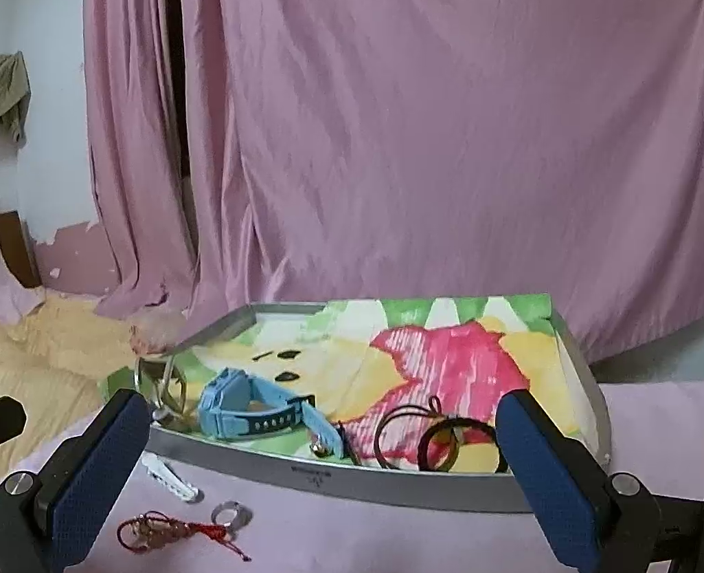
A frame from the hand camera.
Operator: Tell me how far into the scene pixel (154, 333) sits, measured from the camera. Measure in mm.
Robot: 1227 mm
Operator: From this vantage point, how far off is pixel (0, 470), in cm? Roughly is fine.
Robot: 52 cm
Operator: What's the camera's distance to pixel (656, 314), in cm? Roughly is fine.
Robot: 88 cm
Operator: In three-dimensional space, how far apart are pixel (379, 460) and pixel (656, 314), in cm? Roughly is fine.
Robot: 99 cm
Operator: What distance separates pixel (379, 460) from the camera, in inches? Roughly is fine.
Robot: 10 in
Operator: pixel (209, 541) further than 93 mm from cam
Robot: yes
